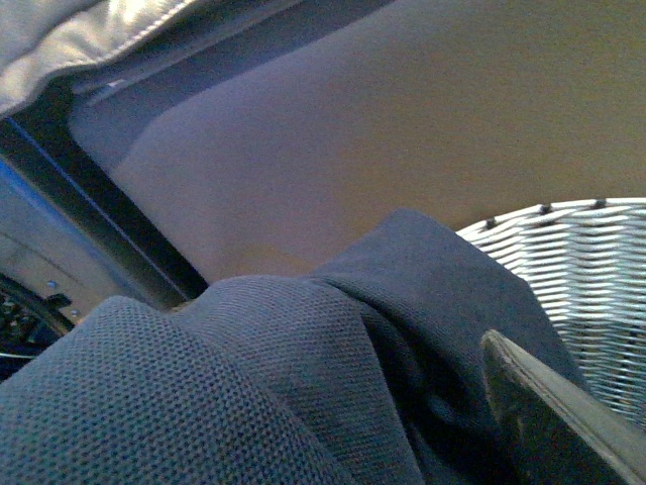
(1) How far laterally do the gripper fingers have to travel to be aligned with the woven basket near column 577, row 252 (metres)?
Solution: It's 0.18 metres right.
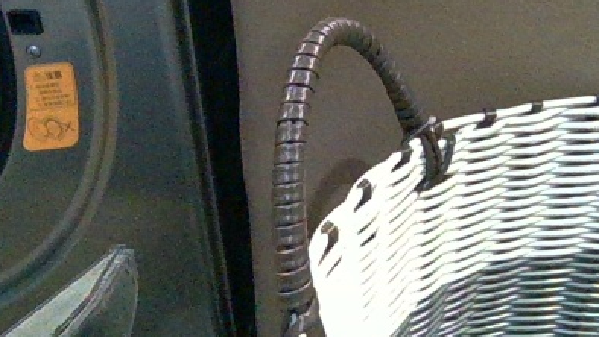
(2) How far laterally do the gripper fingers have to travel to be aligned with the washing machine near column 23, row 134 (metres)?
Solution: It's 0.21 metres left.
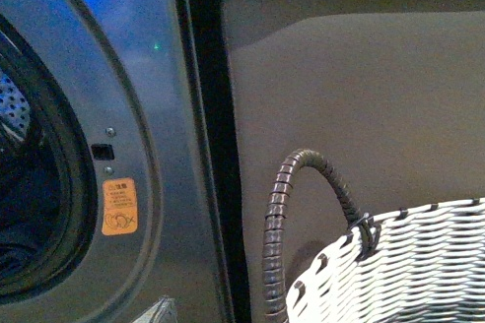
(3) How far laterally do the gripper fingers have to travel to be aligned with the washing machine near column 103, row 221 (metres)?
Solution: It's 0.21 metres left.
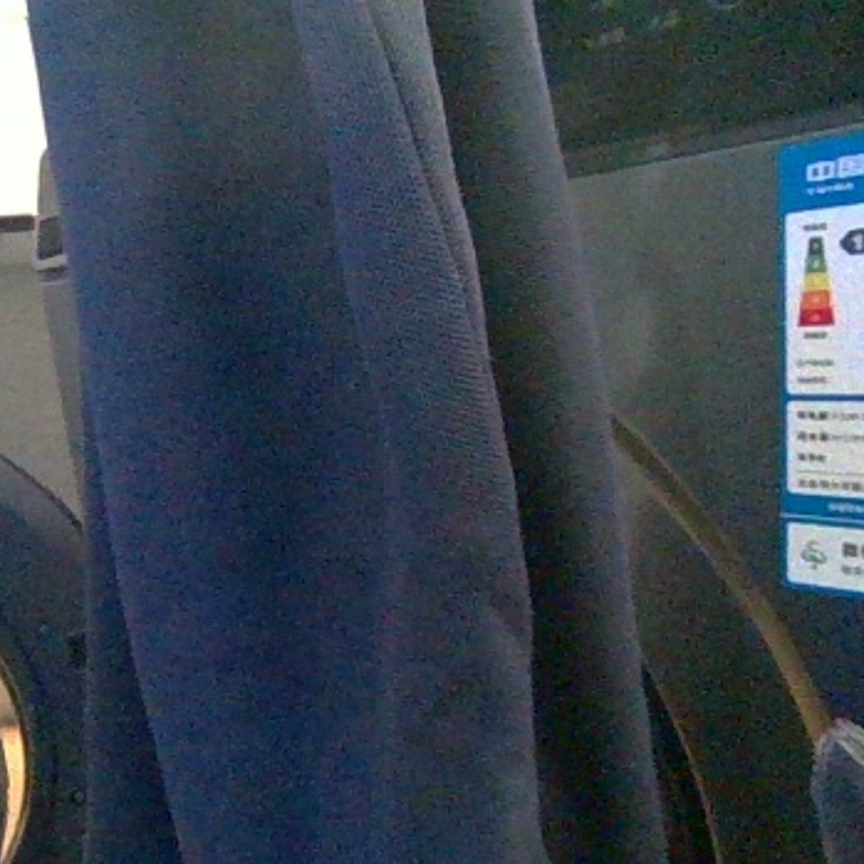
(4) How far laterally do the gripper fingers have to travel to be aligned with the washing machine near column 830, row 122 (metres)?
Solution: It's 0.14 metres right.
